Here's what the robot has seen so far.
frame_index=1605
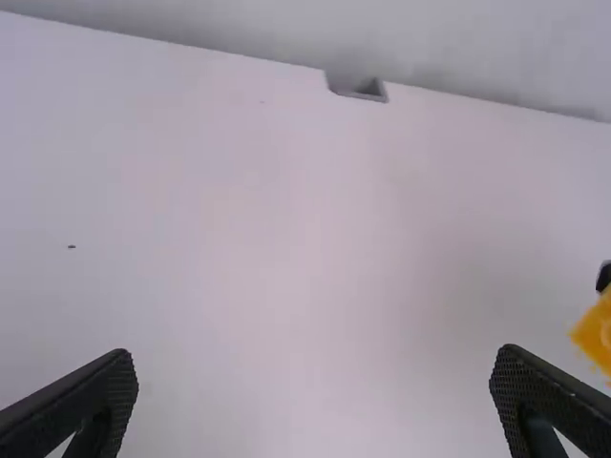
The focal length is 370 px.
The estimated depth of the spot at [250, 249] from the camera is 0.249 meters.
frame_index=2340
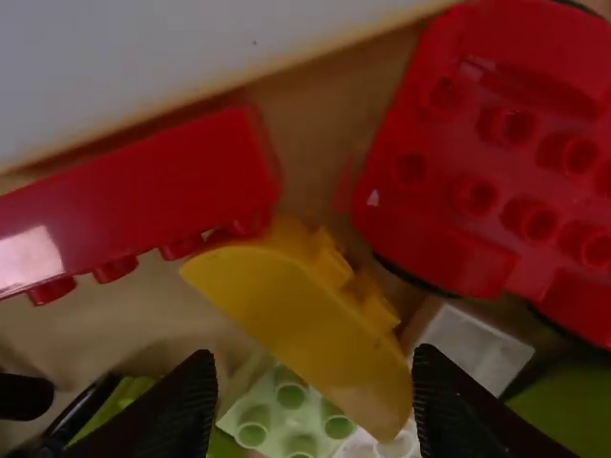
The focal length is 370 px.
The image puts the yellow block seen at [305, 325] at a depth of 0.079 meters.
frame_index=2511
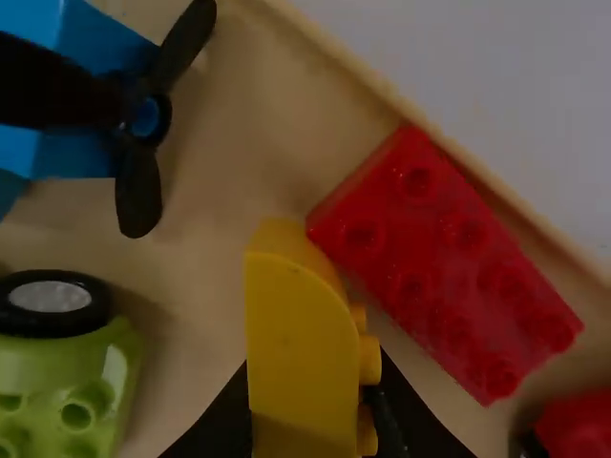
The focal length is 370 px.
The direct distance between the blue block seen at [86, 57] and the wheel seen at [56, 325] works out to 0.064 meters.
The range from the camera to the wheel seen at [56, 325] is 0.091 meters.
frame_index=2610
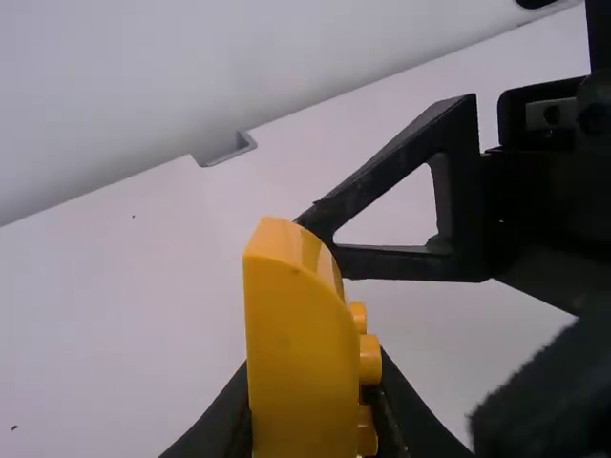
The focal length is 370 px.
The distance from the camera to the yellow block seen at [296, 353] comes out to 0.064 meters.
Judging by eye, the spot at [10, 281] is 0.296 meters from the camera.
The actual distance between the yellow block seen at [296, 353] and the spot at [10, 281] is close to 0.336 meters.
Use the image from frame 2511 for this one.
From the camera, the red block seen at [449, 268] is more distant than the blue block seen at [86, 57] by 0.026 meters.
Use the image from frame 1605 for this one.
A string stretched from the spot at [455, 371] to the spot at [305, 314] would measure 0.120 meters.
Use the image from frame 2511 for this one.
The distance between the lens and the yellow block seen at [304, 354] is 0.067 meters.
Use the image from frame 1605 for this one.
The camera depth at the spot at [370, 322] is 0.258 meters.
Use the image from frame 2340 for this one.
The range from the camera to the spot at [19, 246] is 0.075 meters.
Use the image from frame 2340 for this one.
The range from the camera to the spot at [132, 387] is 0.106 meters.
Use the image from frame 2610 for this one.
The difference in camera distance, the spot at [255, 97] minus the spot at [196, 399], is 0.174 meters.
